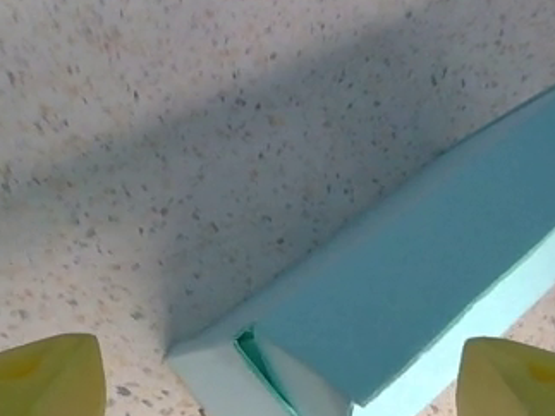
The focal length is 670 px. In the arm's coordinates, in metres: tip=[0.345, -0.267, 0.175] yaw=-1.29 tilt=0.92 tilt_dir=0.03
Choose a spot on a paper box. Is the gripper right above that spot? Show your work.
Paper box: at (327, 361)
Spot straight below the gripper: (139, 393)
Error right in the image ≈ 0.023 m
Error up in the image ≈ 0.005 m
Image right, in the arm's axes = (cos(yaw), sin(yaw)) = (cos(-1.29), sin(-1.29)) = (0.277, -0.961)
Image up, in the arm's axes = (-sin(yaw), cos(yaw)) = (0.961, 0.277)
Move = error right · image right + error up · image up = 0.023 · (0.277, -0.961) + 0.005 · (0.961, 0.277) = (0.011, -0.021) m
Goal = tip + move = (0.345, -0.267) + (0.011, -0.021) = (0.356, -0.288) m
Distance to move = √(0.011² + (-0.021)²) = 0.024 m
Lined up (within 0.02 m)? 0.024 ≥ 0.02, so no
